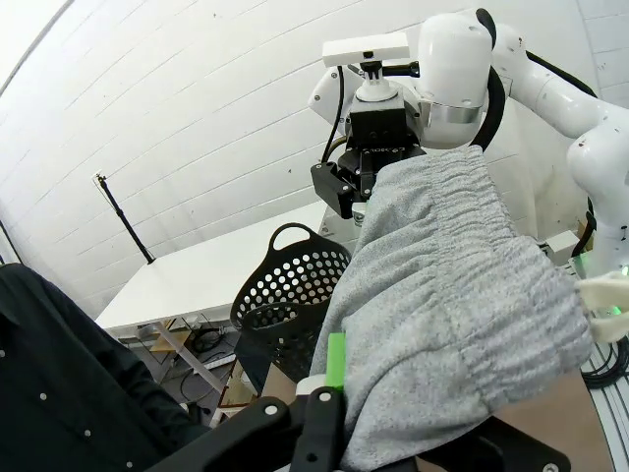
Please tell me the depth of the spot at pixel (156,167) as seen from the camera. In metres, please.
The range from the camera to the spot at pixel (156,167) is 1.886 m.
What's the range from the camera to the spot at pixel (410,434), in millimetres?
From where the picture was taken, the spot at pixel (410,434) is about 78 mm away.
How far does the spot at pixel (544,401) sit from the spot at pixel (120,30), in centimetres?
The distance separating the spot at pixel (120,30) and the spot at pixel (544,401) is roughly 223.4 cm.
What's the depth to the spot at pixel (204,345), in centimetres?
Looking through the camera, the spot at pixel (204,345) is about 229.0 cm away.
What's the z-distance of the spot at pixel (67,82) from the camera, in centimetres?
The camera sees the spot at pixel (67,82) at a depth of 165.4 cm.
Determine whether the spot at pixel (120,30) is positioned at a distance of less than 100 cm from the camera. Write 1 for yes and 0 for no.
0
